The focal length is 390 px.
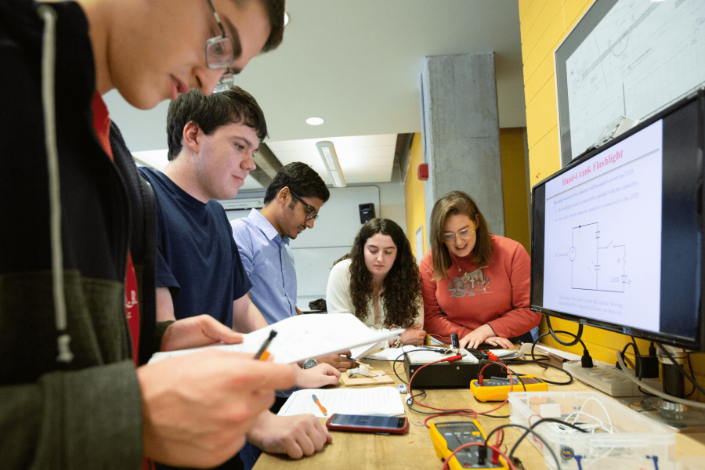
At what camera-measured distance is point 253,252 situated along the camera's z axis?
5.90 ft

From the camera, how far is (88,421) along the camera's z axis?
0.33 metres

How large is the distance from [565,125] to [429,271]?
1.06 metres

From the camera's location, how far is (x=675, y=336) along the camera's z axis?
0.66 m

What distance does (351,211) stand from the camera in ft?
27.0

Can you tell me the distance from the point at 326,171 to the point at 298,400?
6.34 metres

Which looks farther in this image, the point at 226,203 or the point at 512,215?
the point at 226,203

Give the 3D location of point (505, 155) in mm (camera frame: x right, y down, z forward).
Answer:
(1914, -994, 4824)

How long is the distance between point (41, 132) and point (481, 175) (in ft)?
10.0

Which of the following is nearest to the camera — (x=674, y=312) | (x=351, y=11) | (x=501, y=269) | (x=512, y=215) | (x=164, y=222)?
(x=674, y=312)

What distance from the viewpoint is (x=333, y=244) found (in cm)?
832

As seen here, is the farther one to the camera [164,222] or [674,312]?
[164,222]

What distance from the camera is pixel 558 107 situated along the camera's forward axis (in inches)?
64.0

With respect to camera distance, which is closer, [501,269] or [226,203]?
[501,269]

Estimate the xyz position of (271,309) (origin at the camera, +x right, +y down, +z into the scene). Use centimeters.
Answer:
(-36, 34, 174)

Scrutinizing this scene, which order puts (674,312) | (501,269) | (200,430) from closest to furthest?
(200,430), (674,312), (501,269)

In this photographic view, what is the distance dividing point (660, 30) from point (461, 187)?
6.94 ft

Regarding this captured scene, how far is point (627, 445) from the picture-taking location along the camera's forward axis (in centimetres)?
57

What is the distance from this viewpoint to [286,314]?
70.0 inches

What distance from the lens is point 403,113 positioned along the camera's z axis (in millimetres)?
4316

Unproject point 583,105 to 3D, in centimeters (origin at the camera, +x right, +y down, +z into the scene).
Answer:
(85, -48, 142)

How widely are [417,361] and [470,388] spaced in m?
0.16

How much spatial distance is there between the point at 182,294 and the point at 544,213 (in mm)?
1105
